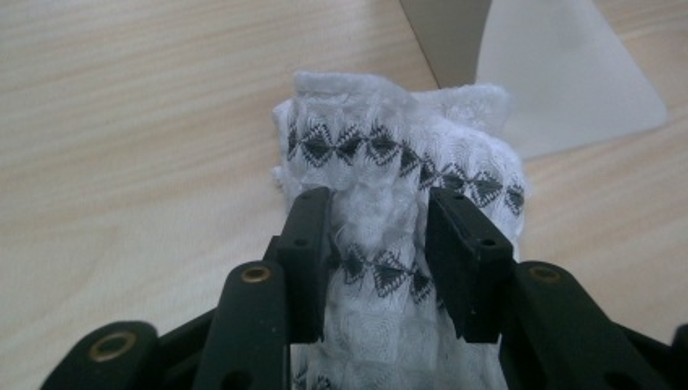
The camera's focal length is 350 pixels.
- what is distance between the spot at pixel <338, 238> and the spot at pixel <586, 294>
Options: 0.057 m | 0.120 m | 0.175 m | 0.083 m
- 0.057 m
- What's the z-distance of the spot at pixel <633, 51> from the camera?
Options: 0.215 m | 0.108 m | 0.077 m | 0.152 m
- 0.152 m
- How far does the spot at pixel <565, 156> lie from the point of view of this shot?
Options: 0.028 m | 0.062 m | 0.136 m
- 0.136 m
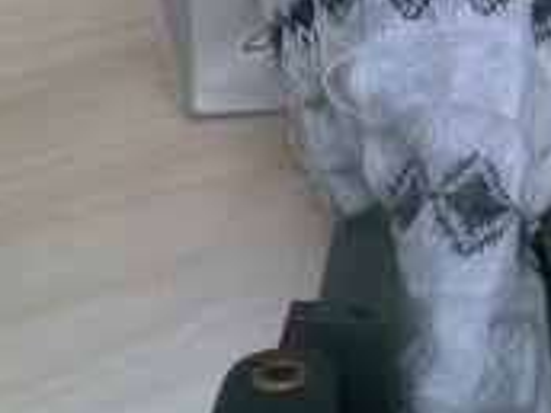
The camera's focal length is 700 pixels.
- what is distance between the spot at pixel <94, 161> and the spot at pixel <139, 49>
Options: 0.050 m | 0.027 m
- 0.027 m
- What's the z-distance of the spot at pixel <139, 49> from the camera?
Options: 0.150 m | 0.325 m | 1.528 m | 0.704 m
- 0.150 m
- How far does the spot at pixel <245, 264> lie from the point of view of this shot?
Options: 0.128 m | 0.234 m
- 0.128 m
